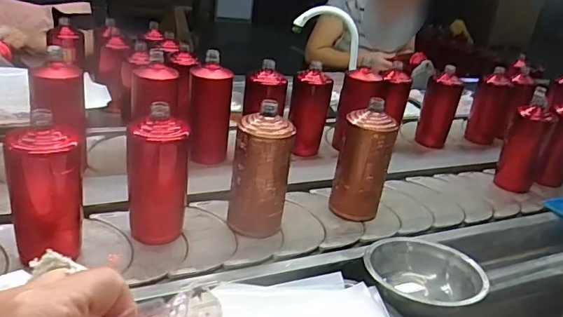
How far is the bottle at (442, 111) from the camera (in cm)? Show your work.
Endpoints: (452, 64), (426, 147)
Real size ≈ 22.1 cm
Size in pixels = √((452 - 426)² + (147 - 64)²) = 87 px
Focal length ≈ 490 px
Depth = focal length · real size / size in pixels = 490 · 22.1 / 87 = 124.5 cm
